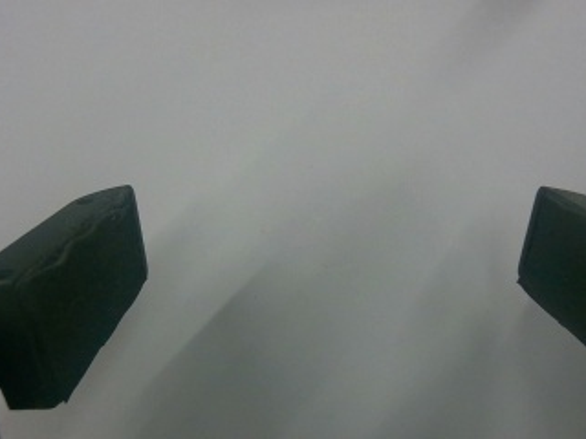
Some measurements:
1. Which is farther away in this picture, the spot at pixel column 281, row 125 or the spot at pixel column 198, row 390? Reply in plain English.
That's the spot at pixel column 281, row 125.
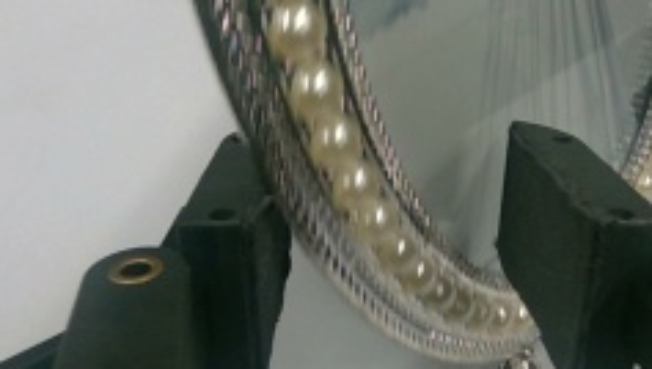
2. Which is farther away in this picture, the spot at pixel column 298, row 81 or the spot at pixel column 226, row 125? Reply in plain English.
That's the spot at pixel column 226, row 125.
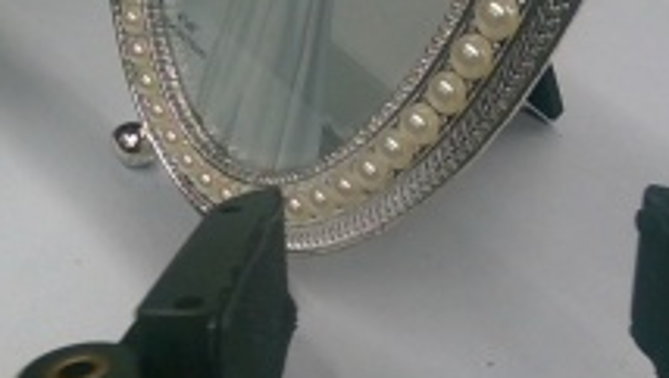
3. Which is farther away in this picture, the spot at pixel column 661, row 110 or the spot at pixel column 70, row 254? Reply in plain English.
That's the spot at pixel column 661, row 110.
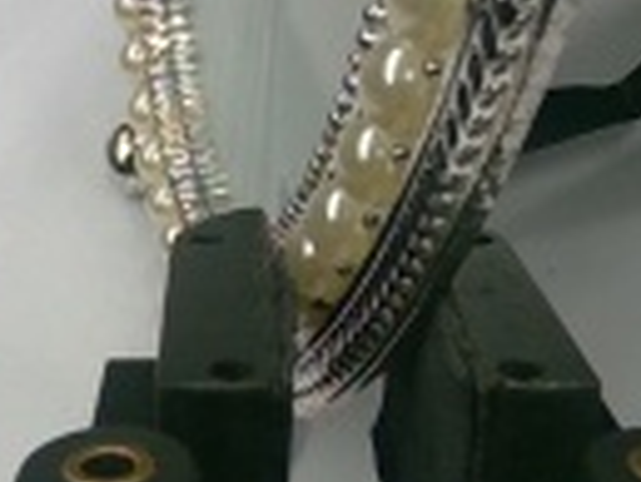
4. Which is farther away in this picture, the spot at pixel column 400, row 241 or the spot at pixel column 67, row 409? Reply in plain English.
That's the spot at pixel column 67, row 409.
